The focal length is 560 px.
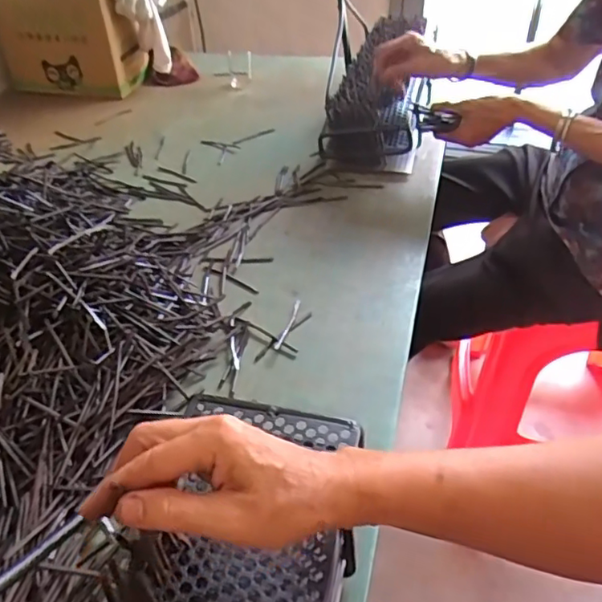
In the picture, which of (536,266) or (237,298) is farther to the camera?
(536,266)

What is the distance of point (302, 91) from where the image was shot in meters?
1.29

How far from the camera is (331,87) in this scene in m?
0.99

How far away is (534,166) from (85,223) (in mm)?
841

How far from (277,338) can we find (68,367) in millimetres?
223

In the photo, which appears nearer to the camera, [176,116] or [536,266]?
[536,266]

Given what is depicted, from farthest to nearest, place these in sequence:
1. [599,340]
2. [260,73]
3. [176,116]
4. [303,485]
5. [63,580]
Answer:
[260,73]
[176,116]
[599,340]
[63,580]
[303,485]

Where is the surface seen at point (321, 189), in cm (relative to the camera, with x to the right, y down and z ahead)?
(3.3, -18.2, 91.4)

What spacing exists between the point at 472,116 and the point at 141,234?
0.52m

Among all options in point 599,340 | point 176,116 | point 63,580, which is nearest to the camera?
point 63,580

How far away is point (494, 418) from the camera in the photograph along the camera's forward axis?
1.08 meters

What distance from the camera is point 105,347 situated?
58.9cm

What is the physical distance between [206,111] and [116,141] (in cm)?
21.0

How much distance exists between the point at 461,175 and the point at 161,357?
774mm

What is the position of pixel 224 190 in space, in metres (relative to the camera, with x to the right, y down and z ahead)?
(-0.126, -0.181, 0.909)

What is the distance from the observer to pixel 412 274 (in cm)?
73.9

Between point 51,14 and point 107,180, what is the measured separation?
1.757ft

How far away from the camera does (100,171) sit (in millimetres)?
990

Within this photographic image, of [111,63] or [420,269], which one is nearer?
[420,269]

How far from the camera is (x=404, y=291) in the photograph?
28.02 inches

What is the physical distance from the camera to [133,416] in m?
0.54

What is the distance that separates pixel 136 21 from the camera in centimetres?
123.4

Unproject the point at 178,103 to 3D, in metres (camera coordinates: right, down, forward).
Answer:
(-0.280, -0.451, 1.257)
